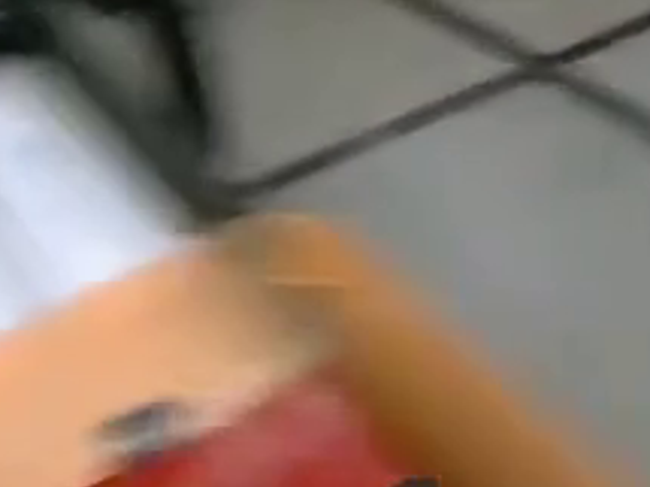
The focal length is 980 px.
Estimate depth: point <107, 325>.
about 0.24 meters
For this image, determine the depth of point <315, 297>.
about 0.26 meters
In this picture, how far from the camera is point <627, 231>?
about 1.64 meters
